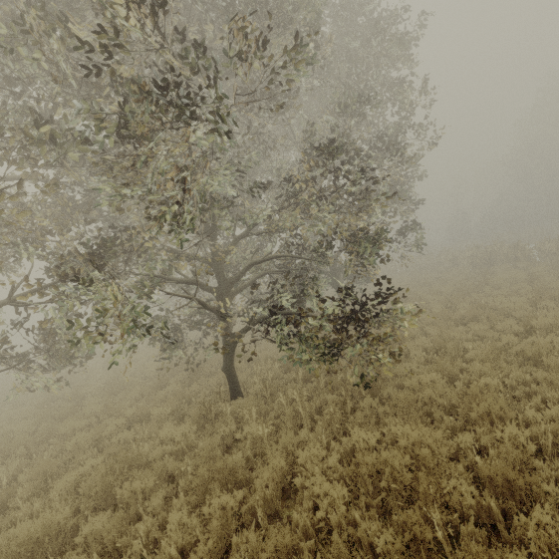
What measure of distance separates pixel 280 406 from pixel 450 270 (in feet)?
70.2

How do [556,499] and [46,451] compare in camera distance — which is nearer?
[556,499]

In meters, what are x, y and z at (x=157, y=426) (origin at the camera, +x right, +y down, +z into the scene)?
(-3.06, 3.72, 8.35)

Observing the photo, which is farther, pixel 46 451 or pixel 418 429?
pixel 46 451

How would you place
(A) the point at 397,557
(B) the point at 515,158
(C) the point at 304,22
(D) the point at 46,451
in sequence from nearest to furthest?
(A) the point at 397,557 < (C) the point at 304,22 < (D) the point at 46,451 < (B) the point at 515,158

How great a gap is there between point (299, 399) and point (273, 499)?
2.12 metres

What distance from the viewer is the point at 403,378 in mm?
8111

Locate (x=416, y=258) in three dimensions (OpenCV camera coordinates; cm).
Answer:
(1356, -211, 3114)

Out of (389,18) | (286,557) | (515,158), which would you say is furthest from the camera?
(515,158)

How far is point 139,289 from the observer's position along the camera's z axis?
7237 mm

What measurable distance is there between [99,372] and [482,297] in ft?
61.0

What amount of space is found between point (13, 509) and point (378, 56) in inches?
651

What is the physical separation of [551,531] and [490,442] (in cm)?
173

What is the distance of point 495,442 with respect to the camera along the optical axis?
4.98 meters

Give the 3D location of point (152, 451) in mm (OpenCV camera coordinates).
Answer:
(-2714, 3699, 7136)

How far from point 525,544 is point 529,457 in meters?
1.31

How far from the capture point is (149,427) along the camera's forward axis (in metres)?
8.18

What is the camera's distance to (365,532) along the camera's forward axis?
4.10 metres

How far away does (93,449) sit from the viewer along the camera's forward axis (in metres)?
8.14

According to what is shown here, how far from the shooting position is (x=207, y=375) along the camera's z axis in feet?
39.4

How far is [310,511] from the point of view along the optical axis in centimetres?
444

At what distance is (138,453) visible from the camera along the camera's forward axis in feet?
22.1

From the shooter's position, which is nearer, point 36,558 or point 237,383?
point 36,558
